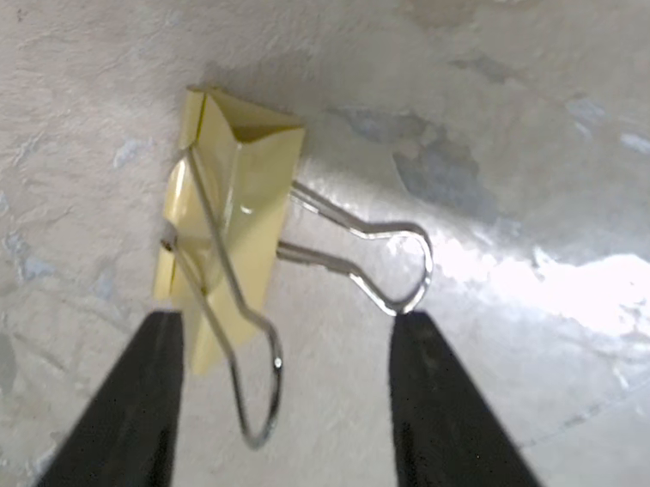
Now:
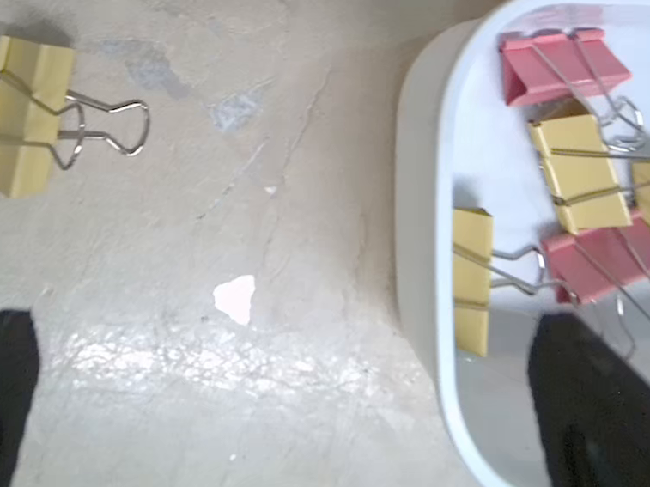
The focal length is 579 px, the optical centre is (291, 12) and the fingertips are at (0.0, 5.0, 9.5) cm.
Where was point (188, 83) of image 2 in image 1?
[514, 214]
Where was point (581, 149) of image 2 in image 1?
out of view
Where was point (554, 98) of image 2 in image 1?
out of view
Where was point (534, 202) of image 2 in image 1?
out of view
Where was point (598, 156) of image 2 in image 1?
out of view
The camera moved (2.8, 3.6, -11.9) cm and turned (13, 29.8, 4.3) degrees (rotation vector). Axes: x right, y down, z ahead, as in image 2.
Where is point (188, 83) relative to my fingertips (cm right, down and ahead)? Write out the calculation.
Same point in image 1: (514, 214)
Lens distortion: small
Corrected for the turn = (514, 214) rotated by (-13, -29.8, -4.3) degrees = (228, 352)
Shift in y = 352 - 83 = 269 px
Pixels from centre = 352 - 12 = 340 px
Depth = (focal length × move down - pixels from centre × move ahead) / shift = (579 × 3.6 - 340 × (-11.9)) / 269 = (2084.4 - (-4046)) / 269 = 6130.4 / 269 = 22.8 cm
Right of the camera ≈ -4.1 cm
Down from the camera ≈ 2.6 cm
From the fingertips = (right, down, depth) - fingertips = (-4.1, 2.6, 22.8) - (0.0, 5.0, 9.5) = (-4.1, -2.4, 13.3) cm
Between the fingers? no
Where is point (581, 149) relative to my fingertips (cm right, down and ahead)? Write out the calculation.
Same point in image 1: out of view, so can't triangulate
Depth by eye ≈ 25.0 cm
Right of the camera ≈ 12.6 cm
Down from the camera ≈ 5.6 cm
From the fingertips = (right, down, depth) - fingertips = (12.6, 5.6, 25.0) - (0.0, 5.0, 9.5) = (12.6, 0.6, 15.5) cm
Between the fingers? no
